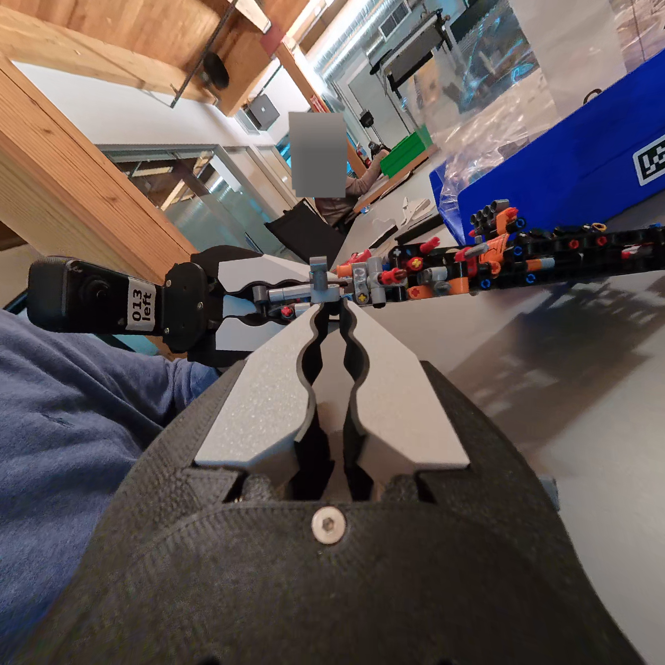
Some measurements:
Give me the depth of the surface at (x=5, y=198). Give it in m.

Estimated at 0.52 m.

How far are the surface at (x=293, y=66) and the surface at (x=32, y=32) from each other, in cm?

Looks like 294 cm.

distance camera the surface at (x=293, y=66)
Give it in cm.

It's about 399 cm away.

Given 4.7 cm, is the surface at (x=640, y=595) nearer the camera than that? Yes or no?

No

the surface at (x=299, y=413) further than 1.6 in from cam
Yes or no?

Yes

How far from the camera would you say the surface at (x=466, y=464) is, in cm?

I'd say 6 cm.

